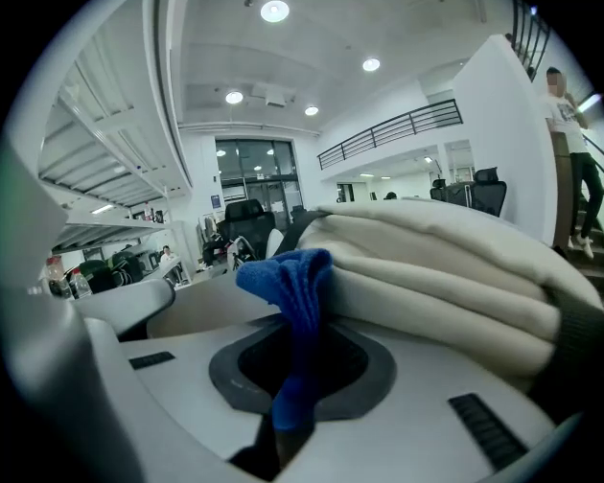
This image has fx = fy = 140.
Point (233,126) and point (245,221): which is further from the camera? Return JSON.
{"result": "point (233,126)"}

Check which of point (243,236) and point (188,219) is farther from the camera. Return JSON.
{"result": "point (188,219)"}

Which is the more faraway one, point (316,154) or point (370,126)? Return JSON.
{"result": "point (316,154)"}

please estimate depth for point (276,167)
Measure in m. Return JSON.
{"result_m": 5.83}

